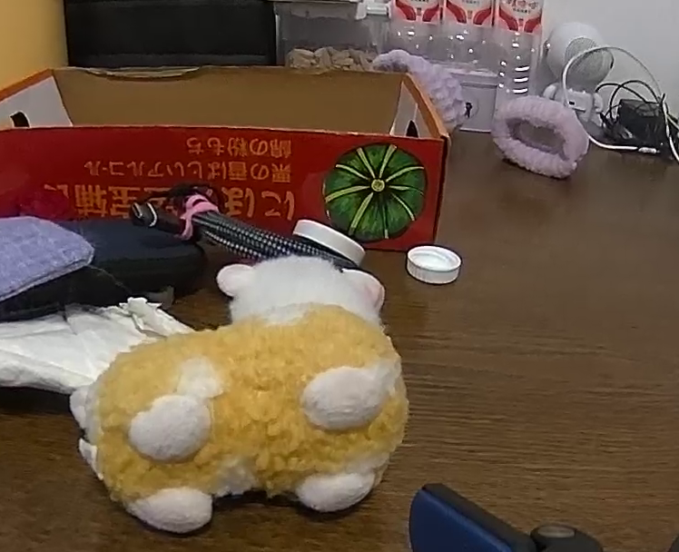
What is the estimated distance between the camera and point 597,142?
0.72 m

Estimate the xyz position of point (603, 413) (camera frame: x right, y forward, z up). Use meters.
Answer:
(0.118, 0.276, -0.057)

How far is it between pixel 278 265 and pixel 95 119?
403 mm

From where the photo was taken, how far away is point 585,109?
0.78 meters

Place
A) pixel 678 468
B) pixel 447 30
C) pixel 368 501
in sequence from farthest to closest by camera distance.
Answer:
pixel 447 30
pixel 678 468
pixel 368 501

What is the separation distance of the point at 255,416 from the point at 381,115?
444 mm

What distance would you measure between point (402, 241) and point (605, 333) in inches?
5.15

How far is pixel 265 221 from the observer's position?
0.40 meters

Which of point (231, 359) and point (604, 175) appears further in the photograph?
point (604, 175)

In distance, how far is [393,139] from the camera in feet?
1.22

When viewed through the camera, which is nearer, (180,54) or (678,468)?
(678,468)

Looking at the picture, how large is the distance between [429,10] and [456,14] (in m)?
0.03

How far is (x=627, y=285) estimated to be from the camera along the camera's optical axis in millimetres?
396

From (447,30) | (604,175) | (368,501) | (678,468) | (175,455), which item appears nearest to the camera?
(175,455)

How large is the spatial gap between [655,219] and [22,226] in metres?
0.47

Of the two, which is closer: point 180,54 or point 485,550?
point 485,550

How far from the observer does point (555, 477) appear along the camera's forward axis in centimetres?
23.9

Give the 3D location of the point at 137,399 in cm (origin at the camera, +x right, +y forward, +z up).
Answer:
(-5.7, 18.4, -3.5)

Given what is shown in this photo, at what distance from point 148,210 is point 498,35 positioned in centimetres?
56.2

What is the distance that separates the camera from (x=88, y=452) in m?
0.19

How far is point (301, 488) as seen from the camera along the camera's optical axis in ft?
0.66

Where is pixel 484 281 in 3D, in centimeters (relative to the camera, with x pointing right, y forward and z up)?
(8.3, 38.1, -0.3)

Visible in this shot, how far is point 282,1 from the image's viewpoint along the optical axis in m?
0.65
